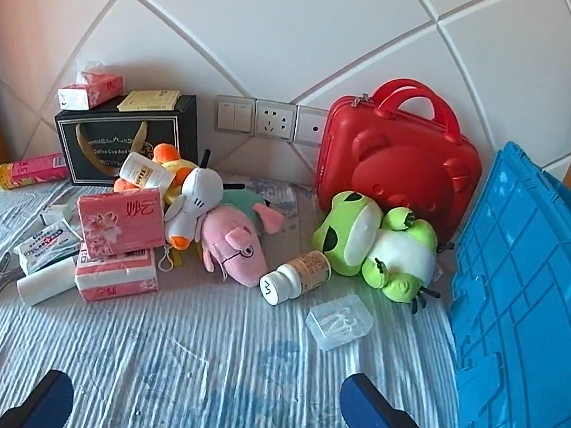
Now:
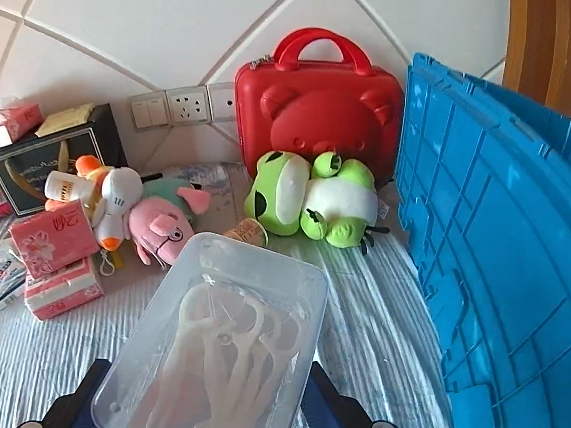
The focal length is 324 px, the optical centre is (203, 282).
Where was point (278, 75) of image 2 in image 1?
[375, 120]
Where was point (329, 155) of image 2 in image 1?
[404, 211]
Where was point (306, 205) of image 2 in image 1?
[373, 253]
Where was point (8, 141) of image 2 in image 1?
[84, 106]
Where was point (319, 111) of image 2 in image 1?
[405, 165]
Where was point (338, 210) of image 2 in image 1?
[400, 264]
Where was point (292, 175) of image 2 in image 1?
[367, 221]
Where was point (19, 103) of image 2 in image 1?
[103, 70]
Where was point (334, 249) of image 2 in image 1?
[386, 300]
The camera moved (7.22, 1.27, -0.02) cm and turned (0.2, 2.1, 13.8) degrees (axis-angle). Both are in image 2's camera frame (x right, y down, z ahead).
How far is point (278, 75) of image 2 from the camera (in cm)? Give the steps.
Match in image 1: (375, 120)
Lens distortion: too large to triangulate
Depth ~ 42.1 cm
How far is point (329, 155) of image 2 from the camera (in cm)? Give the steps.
Match in image 1: (404, 211)
Lens distortion: too large to triangulate
Depth ~ 43.2 cm
